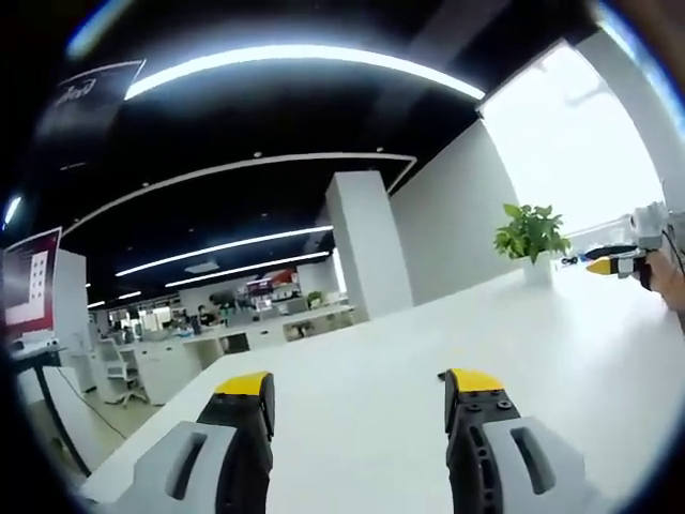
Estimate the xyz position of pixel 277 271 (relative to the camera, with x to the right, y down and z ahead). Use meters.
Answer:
(-1.578, 0.048, 4.675)

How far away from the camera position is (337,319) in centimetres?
361.2

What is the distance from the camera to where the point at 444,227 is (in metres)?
2.92

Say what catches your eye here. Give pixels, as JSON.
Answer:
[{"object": "chair", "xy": [120, 377]}]

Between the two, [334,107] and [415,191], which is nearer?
[334,107]

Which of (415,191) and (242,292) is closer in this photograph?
(415,191)

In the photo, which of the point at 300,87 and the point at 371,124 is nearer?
the point at 300,87

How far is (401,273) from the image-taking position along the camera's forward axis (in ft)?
9.74

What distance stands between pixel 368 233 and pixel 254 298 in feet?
9.35

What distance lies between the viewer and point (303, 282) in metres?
4.70

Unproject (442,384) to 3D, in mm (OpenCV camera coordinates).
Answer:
(141, 180, 301)

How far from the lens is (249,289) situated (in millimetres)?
4369

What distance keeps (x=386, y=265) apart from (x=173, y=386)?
2.99m

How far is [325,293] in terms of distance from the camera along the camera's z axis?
4701 millimetres

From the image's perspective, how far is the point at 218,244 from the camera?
3993 millimetres

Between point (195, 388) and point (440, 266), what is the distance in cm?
318.1

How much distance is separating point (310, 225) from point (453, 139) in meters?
3.09

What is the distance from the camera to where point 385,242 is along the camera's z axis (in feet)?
9.72
